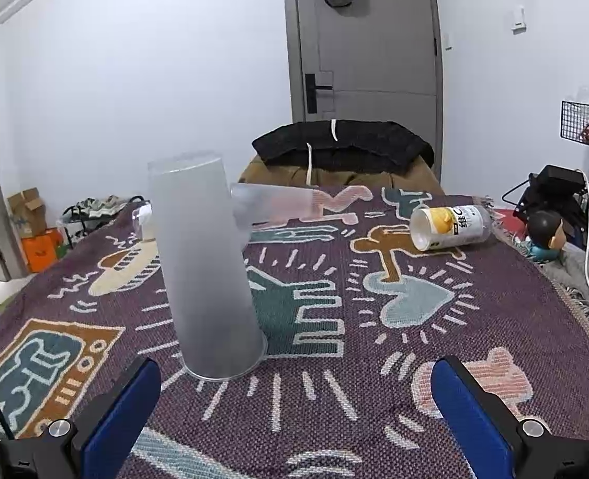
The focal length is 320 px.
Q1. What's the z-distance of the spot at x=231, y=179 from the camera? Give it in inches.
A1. ~77 in

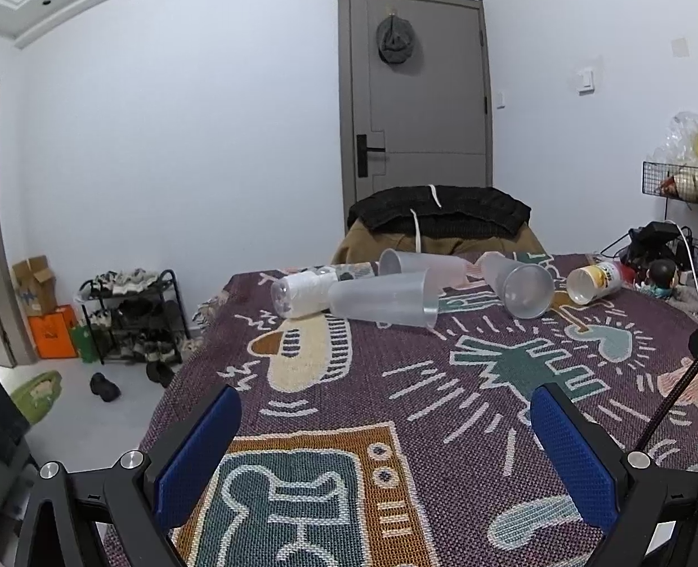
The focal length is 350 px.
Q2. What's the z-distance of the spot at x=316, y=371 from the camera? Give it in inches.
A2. ~16 in

